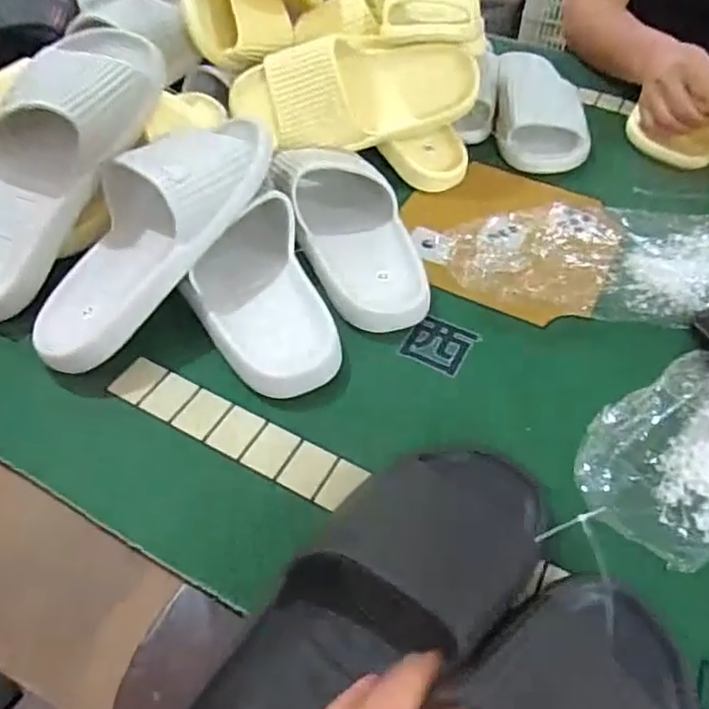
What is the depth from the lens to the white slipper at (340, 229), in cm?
56.1
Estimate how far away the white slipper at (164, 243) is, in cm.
49.4
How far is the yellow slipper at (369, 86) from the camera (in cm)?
62.7
